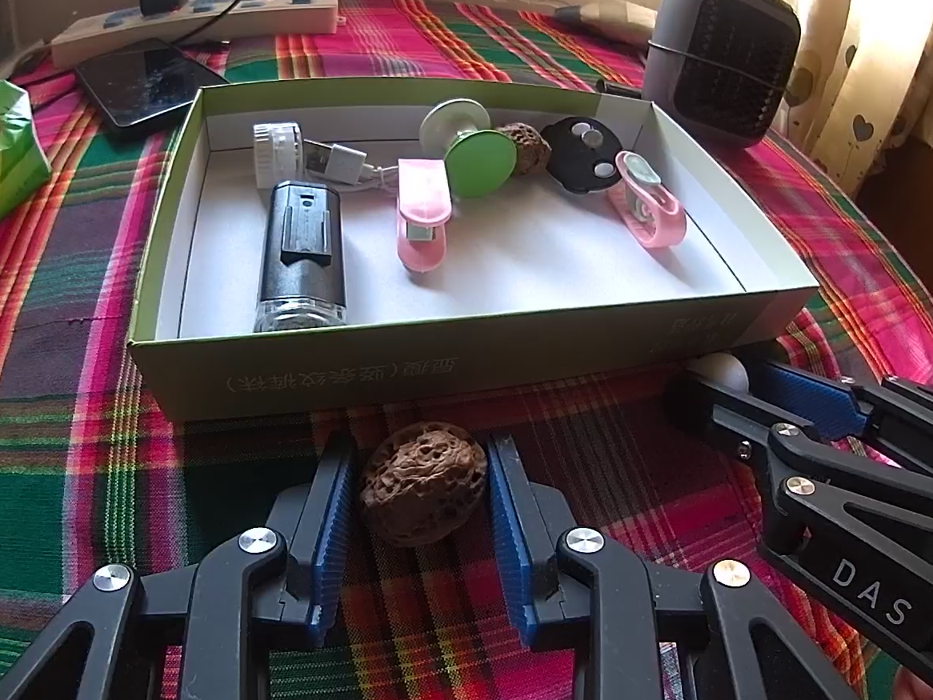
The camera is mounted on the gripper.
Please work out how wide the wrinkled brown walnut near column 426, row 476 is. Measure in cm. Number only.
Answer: 3.0
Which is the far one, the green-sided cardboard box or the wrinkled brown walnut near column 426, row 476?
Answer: green-sided cardboard box
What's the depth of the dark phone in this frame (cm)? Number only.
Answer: 24.3
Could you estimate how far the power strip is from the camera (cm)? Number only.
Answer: 32.6
